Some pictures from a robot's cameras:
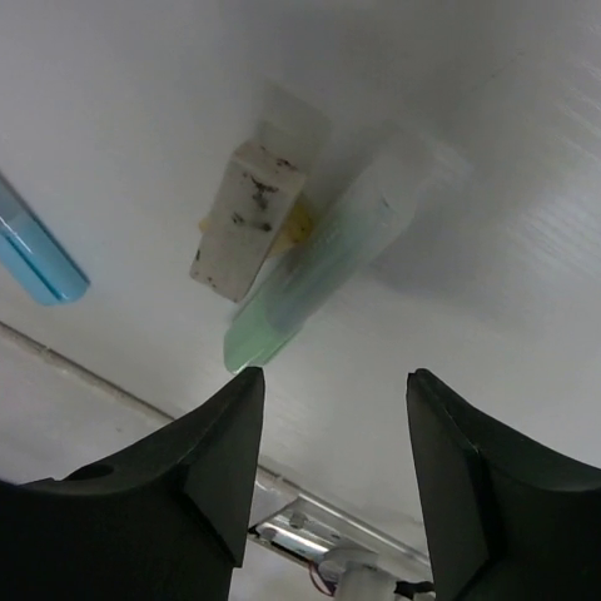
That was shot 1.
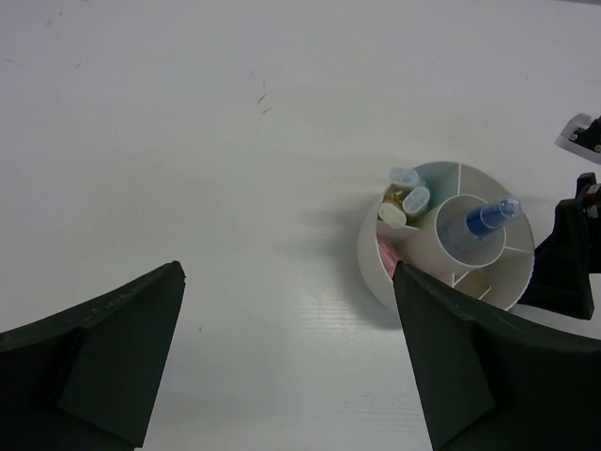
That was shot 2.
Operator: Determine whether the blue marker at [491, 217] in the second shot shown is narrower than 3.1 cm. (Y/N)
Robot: Y
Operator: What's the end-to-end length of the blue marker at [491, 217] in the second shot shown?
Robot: 4.3 cm
